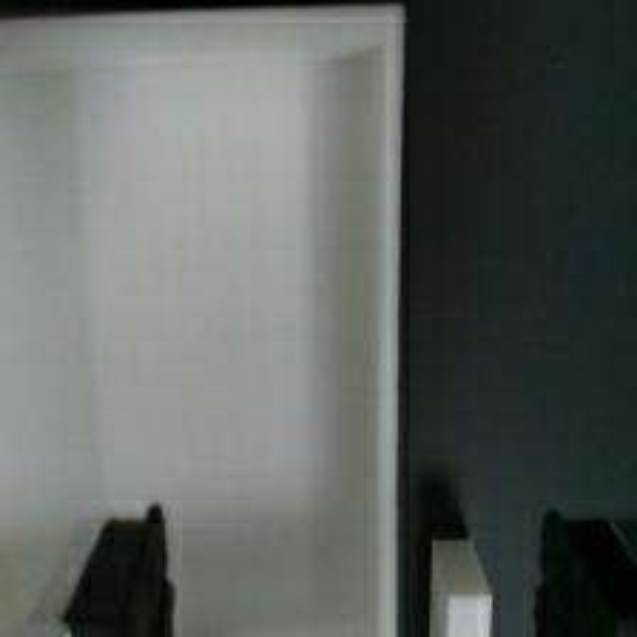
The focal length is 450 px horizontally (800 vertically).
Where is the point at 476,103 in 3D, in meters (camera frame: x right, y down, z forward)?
(0.071, -0.055, 0.208)

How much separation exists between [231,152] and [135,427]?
90mm

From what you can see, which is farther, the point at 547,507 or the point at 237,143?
the point at 547,507

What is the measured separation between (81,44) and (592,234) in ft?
0.792

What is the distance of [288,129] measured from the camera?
0.206m

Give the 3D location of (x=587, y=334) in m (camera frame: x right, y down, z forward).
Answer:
(0.131, 0.006, 0.224)

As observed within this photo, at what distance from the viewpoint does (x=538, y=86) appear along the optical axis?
0.208 meters

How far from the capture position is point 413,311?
22.0 centimetres

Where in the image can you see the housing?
(200,314)

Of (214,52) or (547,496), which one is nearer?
(214,52)

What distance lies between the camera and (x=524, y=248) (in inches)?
8.55

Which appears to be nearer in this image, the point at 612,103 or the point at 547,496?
the point at 612,103

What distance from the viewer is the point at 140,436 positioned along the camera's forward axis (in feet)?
0.725

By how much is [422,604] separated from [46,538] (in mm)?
195

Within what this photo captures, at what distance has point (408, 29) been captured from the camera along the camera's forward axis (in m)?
0.204

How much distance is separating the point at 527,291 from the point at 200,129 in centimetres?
16.1

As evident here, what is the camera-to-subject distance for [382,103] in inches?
8.09

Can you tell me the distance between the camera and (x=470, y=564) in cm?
22.5
